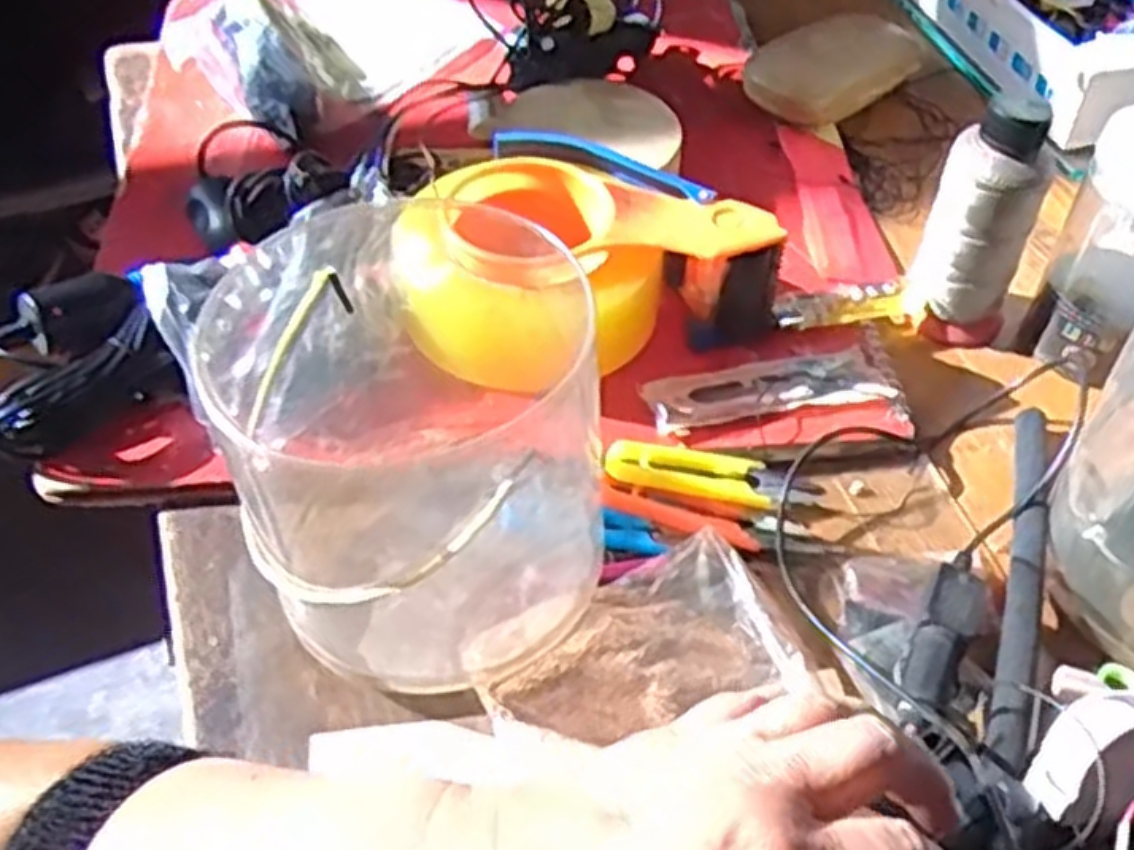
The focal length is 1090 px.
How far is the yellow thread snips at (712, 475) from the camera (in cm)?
48.0
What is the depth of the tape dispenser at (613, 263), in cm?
52.1
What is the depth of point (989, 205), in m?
0.511
